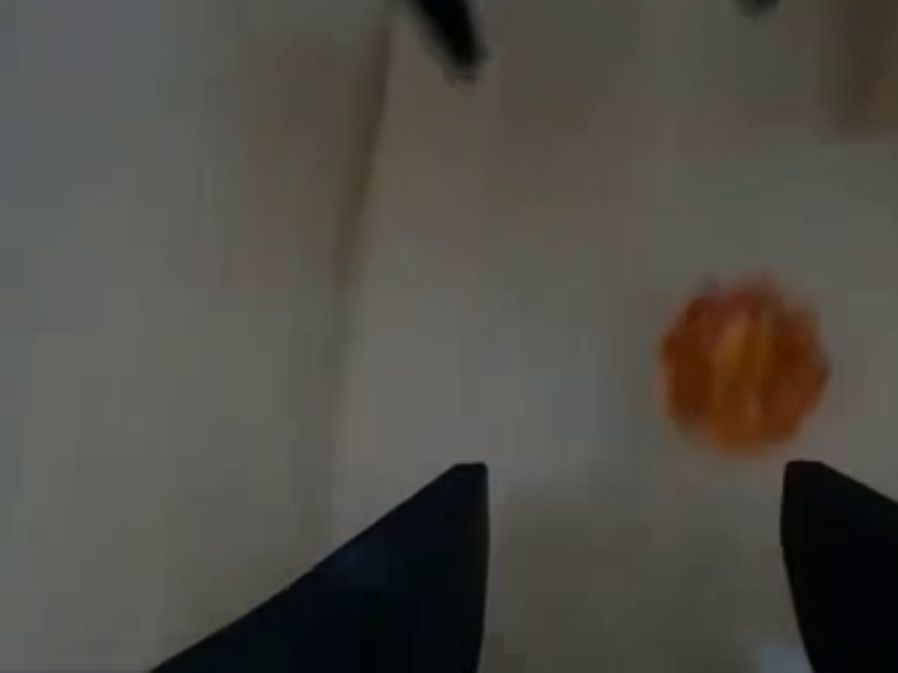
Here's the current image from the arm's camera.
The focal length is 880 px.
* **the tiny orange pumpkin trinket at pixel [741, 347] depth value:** 12 centimeters
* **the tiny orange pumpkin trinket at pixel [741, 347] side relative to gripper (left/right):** right
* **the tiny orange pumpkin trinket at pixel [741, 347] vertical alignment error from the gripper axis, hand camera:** 1 centimeter up
